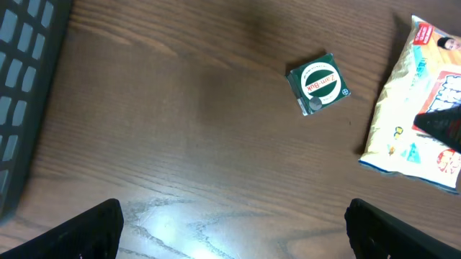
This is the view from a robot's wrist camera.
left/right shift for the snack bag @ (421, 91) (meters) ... right 0.24
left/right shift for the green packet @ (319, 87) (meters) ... right 0.11
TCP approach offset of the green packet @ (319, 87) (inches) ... 9
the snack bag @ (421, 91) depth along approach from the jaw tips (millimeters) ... 214
